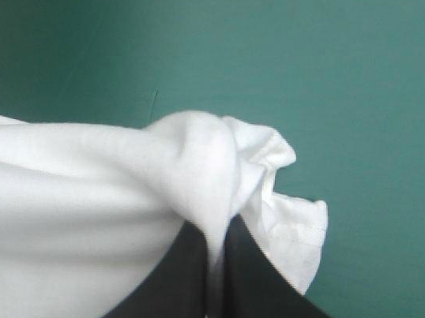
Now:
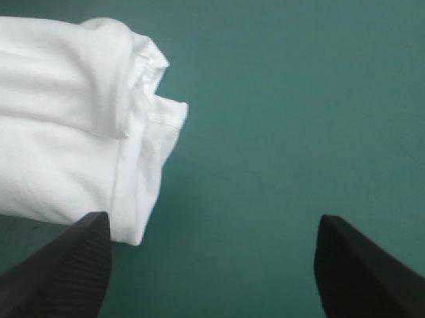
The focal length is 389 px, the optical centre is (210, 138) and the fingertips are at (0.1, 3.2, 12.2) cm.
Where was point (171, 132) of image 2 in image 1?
[311, 254]
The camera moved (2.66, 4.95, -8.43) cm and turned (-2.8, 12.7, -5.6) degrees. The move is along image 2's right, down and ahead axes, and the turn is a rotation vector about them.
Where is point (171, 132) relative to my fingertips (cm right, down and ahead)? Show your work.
Match in image 1: (311, 254)
Lens distortion: small
With the camera's turn undone = (311, 254) rotated by (2.8, -12.7, 5.6) degrees = (212, 235)
Shift in y = 235 - 132 = 103 px
Pixels from centre = 235 - 138 = 97 px
Depth = (focal length × move down - pixels from centre × move ahead) / shift = (389 × 4.95 - 97 × (-8.43)) / 103 = (1925.55 - (-817.71)) / 103 = 2743.26 / 103 = 26.6 cm
Right of the camera = (x - centre x) × depth / focal length = (171 - 210) × 26.6 / 389 = -2.7 cm
Down from the camera = (y - centre y) × depth / focal length = (132 - 138) × 26.6 / 389 = -0.4 cm
Offset = (right, down, depth) - fingertips = (-2.7, -0.4, 26.6) - (0.1, 3.2, 12.2) = (-2.8, -3.6, 14.4) cm
Is that point where the fingertips would close? no
